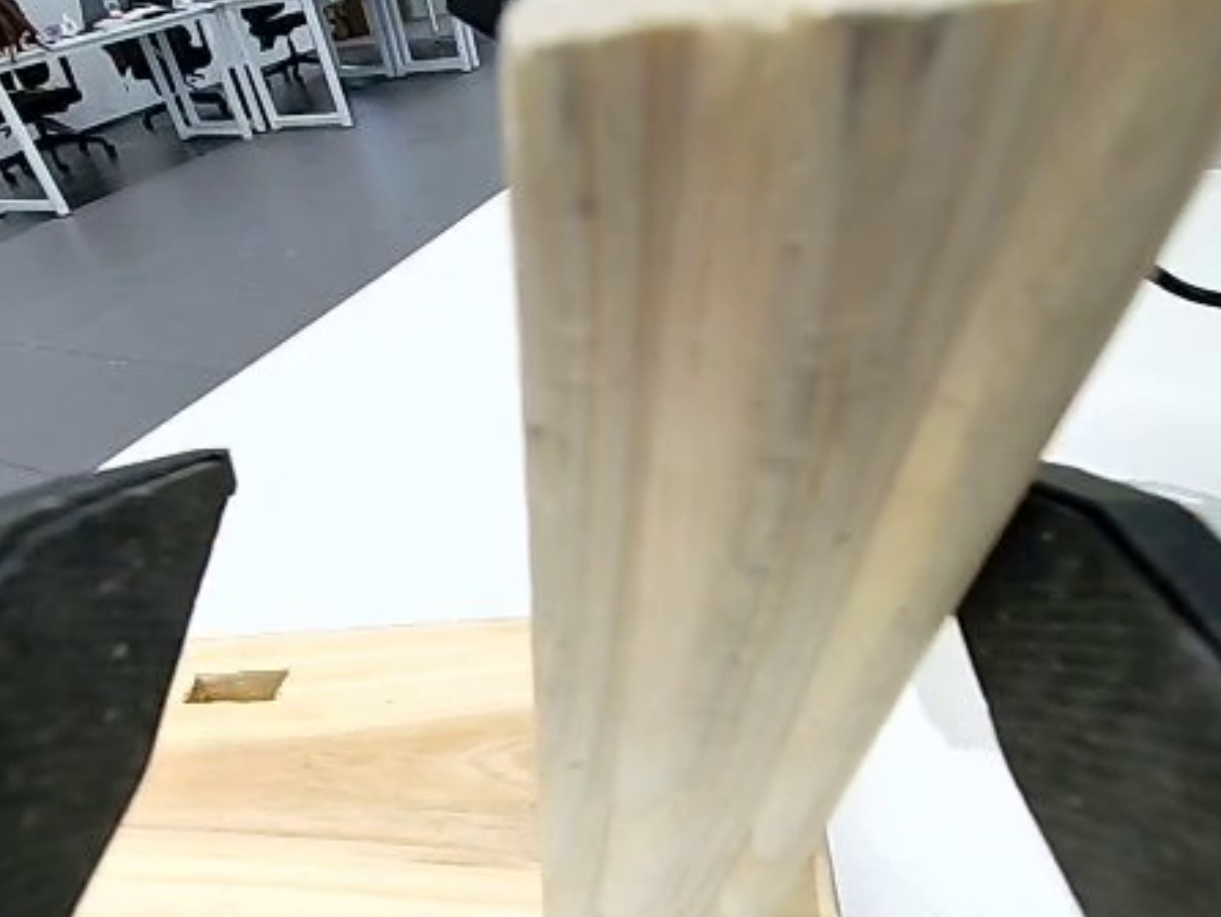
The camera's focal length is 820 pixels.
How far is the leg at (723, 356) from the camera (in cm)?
6.5
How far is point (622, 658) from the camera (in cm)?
8.0
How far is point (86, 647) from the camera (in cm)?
7.0
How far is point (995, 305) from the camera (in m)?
0.059
